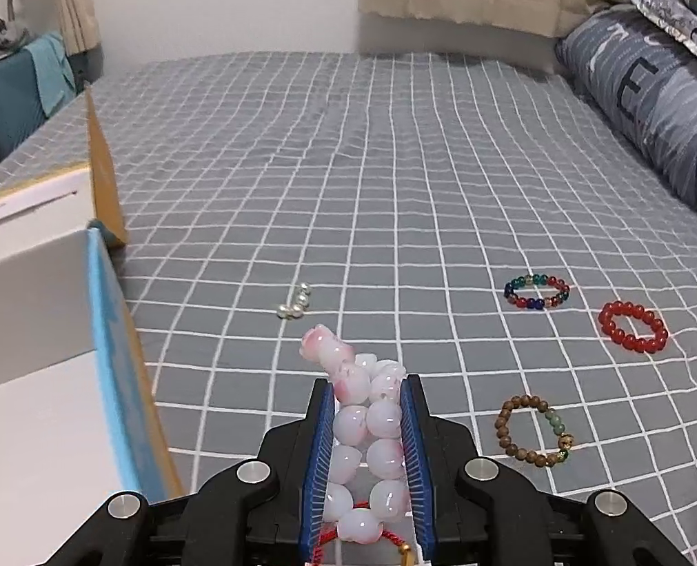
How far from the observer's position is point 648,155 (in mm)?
725

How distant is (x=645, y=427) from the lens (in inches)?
10.79

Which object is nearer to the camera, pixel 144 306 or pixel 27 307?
pixel 27 307

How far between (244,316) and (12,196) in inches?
14.61

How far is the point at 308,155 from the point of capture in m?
0.676

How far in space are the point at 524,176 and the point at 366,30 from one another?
2.347 feet

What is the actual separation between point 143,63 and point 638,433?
147.4 centimetres

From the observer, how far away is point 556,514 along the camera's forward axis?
0.064m

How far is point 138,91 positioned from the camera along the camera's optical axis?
3.131 ft

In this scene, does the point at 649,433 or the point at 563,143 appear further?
the point at 563,143

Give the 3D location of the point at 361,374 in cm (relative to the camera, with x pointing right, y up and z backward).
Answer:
(0.4, -2.7, -12.6)

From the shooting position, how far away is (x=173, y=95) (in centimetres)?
92.4

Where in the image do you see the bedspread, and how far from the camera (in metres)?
(438, 198), 0.573 metres

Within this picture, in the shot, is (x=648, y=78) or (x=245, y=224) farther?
(x=648, y=78)

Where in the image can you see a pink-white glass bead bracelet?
(365,443)

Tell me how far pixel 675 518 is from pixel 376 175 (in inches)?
22.50

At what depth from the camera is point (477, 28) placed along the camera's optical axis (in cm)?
101.9

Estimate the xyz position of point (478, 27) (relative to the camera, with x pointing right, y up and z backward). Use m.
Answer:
(0.365, 0.736, -1.014)

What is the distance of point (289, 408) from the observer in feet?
0.991
